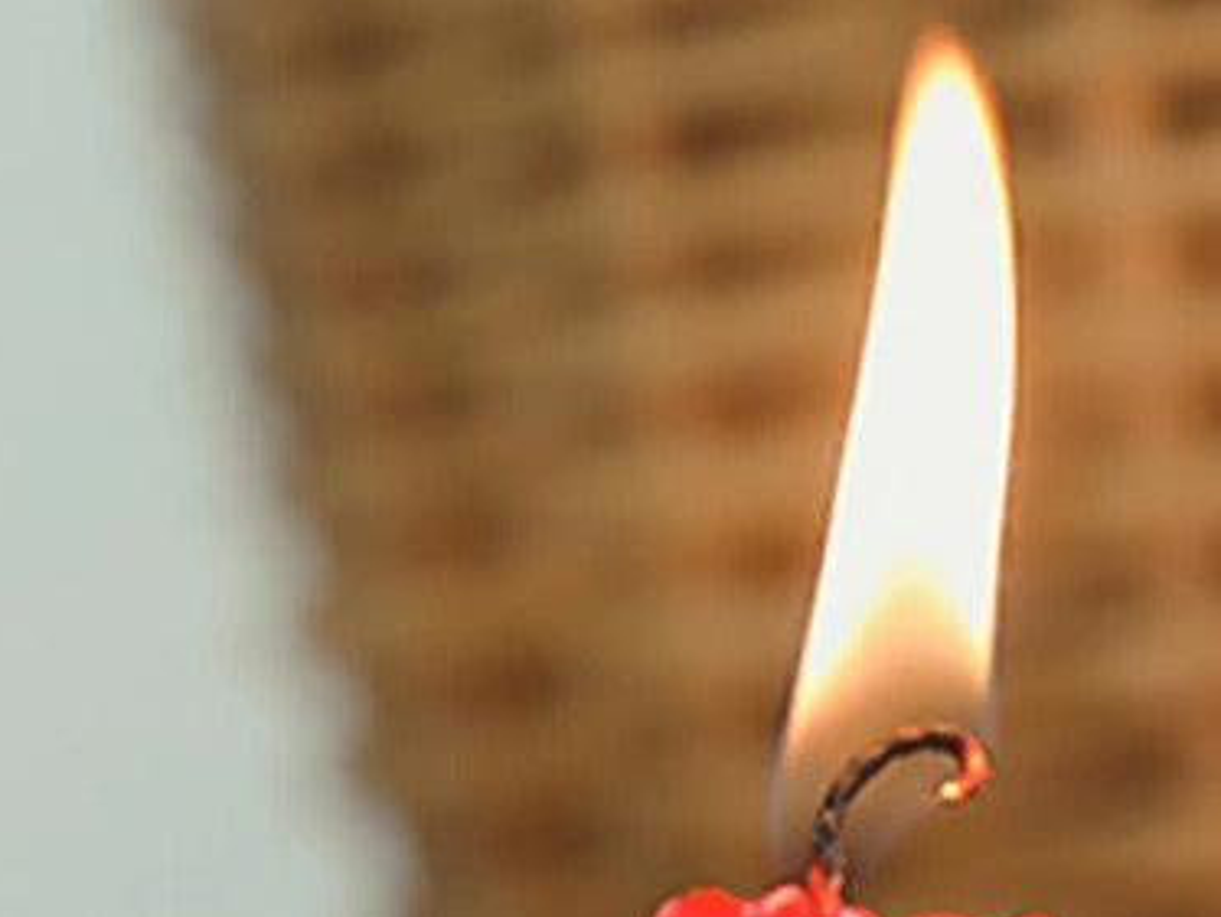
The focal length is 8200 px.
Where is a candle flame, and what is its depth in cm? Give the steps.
Pixel: (919, 451)
Edges: (791, 859), (964, 47)
Span in the image = √((964 − 791)² + (859 − 47)²) = 830 px
Real span ≈ 3.1 cm
Depth = focal length × real span ÷ span in the image = 8200 × 3.1 ÷ 830 = 30.6 cm
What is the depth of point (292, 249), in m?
0.418
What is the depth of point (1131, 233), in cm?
37.5
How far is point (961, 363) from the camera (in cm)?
30.7
